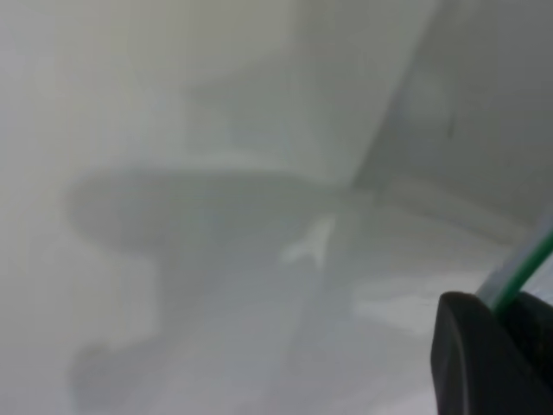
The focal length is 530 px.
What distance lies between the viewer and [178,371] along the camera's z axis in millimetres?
209

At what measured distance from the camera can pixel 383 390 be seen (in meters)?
0.222

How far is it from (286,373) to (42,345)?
0.309 ft

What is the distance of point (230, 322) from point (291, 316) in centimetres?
2.5

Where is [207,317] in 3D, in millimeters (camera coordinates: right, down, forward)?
(-30, 41, 210)

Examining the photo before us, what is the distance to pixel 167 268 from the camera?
207mm

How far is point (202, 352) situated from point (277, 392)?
0.035m

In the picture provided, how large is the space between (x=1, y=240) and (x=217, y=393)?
10.1 cm

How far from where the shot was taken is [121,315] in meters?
0.205

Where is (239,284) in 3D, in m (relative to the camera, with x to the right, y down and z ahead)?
(-0.017, 0.028, 0.212)

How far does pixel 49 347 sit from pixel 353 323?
0.390 ft

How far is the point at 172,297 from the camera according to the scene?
0.208 meters

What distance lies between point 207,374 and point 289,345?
0.034 metres

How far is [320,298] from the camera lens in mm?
217

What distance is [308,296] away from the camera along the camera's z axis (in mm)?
216

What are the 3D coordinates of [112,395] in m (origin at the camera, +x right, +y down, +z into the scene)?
(-0.065, 0.070, 0.206)

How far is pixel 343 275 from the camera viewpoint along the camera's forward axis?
218 millimetres

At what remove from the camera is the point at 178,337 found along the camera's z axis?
20.9cm
